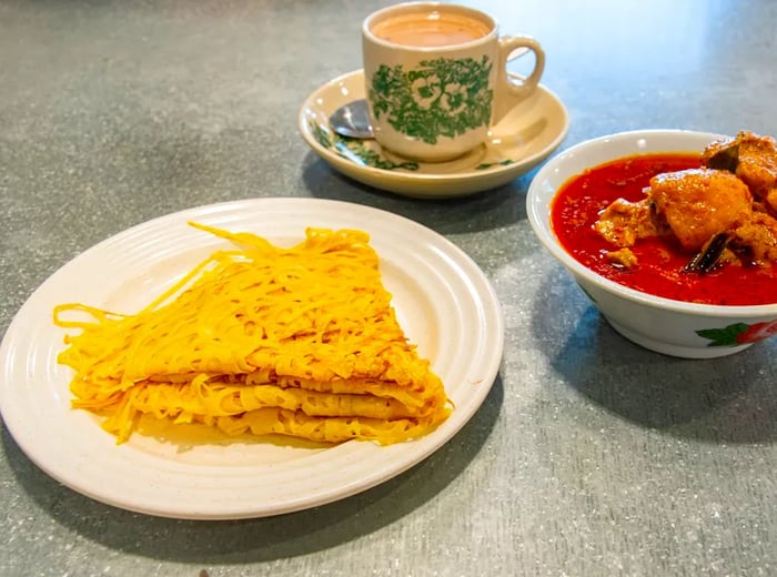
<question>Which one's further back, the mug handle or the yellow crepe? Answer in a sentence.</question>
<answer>Looking at the mug handle and the yellow crepe, the one further back is the mug handle.</answer>
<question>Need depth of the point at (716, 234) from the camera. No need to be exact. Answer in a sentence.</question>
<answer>In camera coordinates, the point at (716, 234) has a depth of 475 mm.</answer>
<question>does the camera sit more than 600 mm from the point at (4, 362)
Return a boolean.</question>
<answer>false</answer>
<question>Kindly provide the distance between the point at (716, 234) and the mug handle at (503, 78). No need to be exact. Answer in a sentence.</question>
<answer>A string stretched from the point at (716, 234) to the mug handle at (503, 78) would measure 179 mm.</answer>
